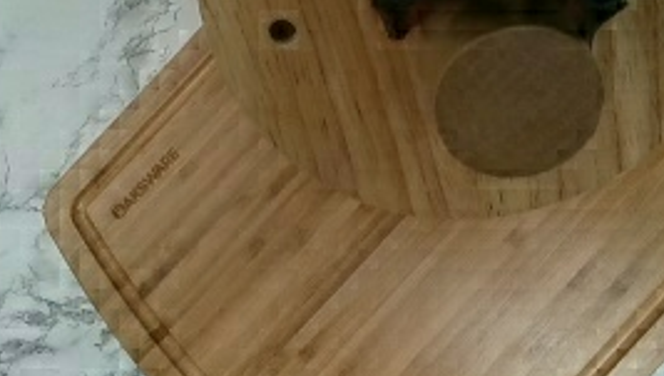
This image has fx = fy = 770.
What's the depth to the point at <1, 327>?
448 mm
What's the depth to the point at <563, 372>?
370 mm
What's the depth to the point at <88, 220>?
432 mm
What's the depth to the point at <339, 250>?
398 mm
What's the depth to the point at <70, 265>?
428 mm
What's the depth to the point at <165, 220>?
422 mm
